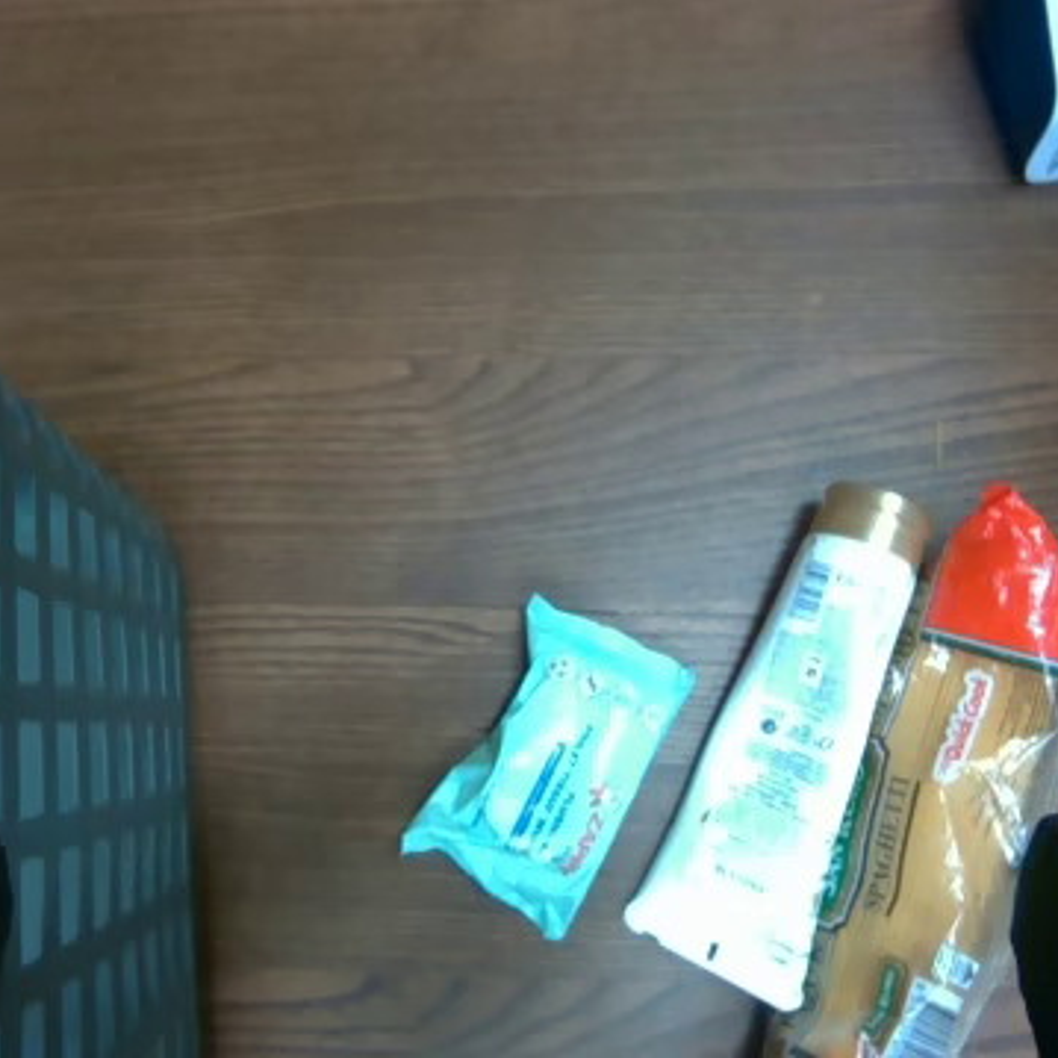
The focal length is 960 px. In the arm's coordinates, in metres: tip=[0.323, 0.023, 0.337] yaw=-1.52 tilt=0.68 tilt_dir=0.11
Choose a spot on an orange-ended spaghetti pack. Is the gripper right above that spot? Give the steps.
Orange-ended spaghetti pack: pixel (968, 750)
Where the gripper would land: (526, 778)
Gap right in the image ~ 0.175 m
Gap up in the image ~ 0.013 m
Image right, in the arm's axes = (cos(yaw), sin(yaw)) = (cos(-1.52), sin(-1.52)) = (0.051, -0.999)
Image up, in the arm's axes = (-sin(yaw), cos(yaw)) = (0.999, 0.051)
Move = gap right * image right + gap up * image up = 0.175 * (0.051, -0.999) + 0.013 * (0.999, 0.051) = (0.022, -0.174) m
Target = tip + move = (0.323, 0.023) + (0.022, -0.174) = (0.345, -0.151) m
Length of the move = sqrt(0.022**2 + (-0.174)**2) = 0.175 m
Lined up (within 0.02 m)? 0.175 >= 0.02, so no
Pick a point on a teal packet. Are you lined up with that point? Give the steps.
Teal packet: pixel (523, 811)
Where the gripper would land: (526, 778)
Gap right in the image ~ -0.001 m
Gap up in the image ~ -0.013 m
Image right, in the arm's axes = (cos(yaw), sin(yaw)) = (cos(-1.52), sin(-1.52)) = (0.051, -0.999)
Image up, in the arm's axes = (-sin(yaw), cos(yaw)) = (0.999, 0.051)
Move = gap right * image right + gap up * image up = -0.001 * (0.051, -0.999) + (-0.013) * (0.999, 0.051) = (-0.013, 0.000) m
Target = tip + move = (0.323, 0.023) + (-0.013, 0.000) = (0.310, 0.023) m
Length of the move = sqrt((-0.013)**2 + 0.000**2) = 0.013 m
Lined up (within 0.02 m)? 0.013 < 0.02, so yes
